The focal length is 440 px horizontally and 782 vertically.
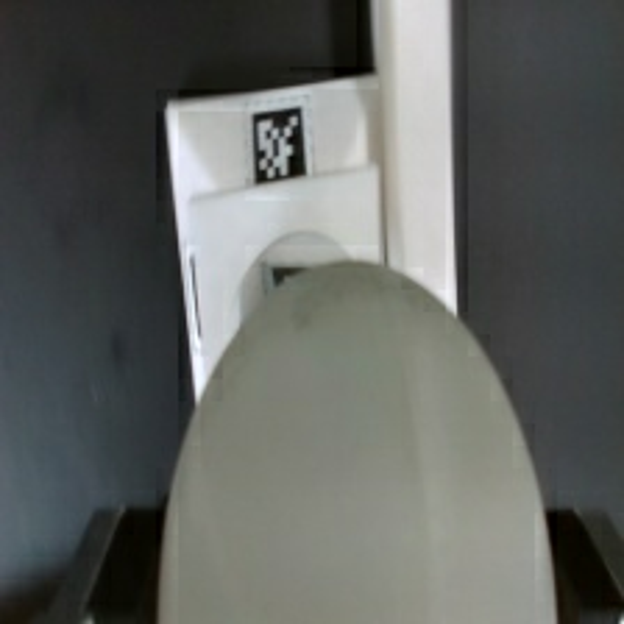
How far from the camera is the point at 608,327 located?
0.22 m

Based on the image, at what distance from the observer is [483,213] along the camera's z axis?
202mm

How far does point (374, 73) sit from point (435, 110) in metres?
0.03

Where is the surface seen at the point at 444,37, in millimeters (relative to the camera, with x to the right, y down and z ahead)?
(46, -54, 158)

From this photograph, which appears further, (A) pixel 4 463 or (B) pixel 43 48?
(A) pixel 4 463

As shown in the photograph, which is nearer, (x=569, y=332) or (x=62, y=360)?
(x=62, y=360)

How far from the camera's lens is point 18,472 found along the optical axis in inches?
7.64

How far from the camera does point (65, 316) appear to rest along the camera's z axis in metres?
0.19

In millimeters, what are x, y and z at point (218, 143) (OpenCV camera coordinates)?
(-37, -35, 168)

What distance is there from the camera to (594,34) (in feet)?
0.65

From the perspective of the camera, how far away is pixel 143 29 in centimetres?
17.6

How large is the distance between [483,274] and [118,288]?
0.537ft

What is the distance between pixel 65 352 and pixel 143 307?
0.04 metres

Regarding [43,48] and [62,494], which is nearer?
[43,48]

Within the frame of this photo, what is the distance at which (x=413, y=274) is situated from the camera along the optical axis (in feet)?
0.55

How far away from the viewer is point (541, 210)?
0.673 ft

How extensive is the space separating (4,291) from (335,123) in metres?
0.14

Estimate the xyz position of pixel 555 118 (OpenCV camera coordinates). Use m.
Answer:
(0.108, -0.048, 0.200)

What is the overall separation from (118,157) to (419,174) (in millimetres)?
121

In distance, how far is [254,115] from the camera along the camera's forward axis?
168 mm

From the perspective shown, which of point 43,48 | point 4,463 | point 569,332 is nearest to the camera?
point 43,48

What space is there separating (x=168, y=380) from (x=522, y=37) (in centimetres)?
17.7

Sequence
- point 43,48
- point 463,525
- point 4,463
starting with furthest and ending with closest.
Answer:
point 4,463 → point 43,48 → point 463,525
